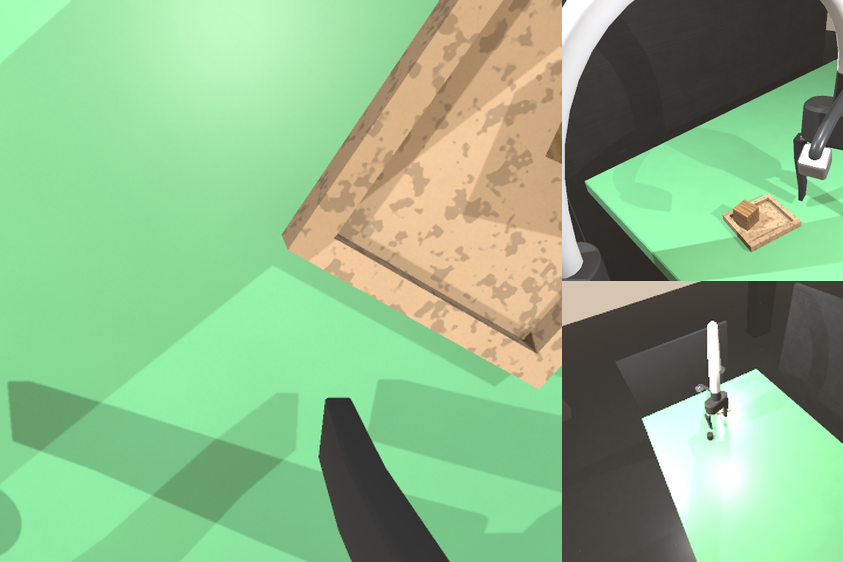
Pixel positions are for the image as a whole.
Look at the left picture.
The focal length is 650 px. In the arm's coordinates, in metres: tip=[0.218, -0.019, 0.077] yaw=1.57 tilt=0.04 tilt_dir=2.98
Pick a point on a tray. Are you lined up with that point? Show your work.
Tray: pixel (457, 186)
Going straight down, the gripper lands at: (148, 397)
Error right in the picture ≈ 0.075 m
Error up in the picture ≈ 0.061 m
Picture right, in the arm's axes = (cos(yaw), sin(yaw)) = (cos(1.57), sin(1.57)) = (0.001, 1.000)
Picture up, in the arm's axes = (-sin(yaw), cos(yaw)) = (-1.000, 0.001)
Move = error right × picture right + error up × picture up = 0.075 × (0.001, 1.000) + 0.061 × (-1.000, 0.001) = (-0.061, 0.075) m
Goal = tip + move = (0.218, -0.019) + (-0.061, 0.075) = (0.157, 0.056) m
Length of the move = √((-0.061)² + 0.075²) = 0.097 m
Lined up (within 0.02 m)? 0.097 ≥ 0.02, so no
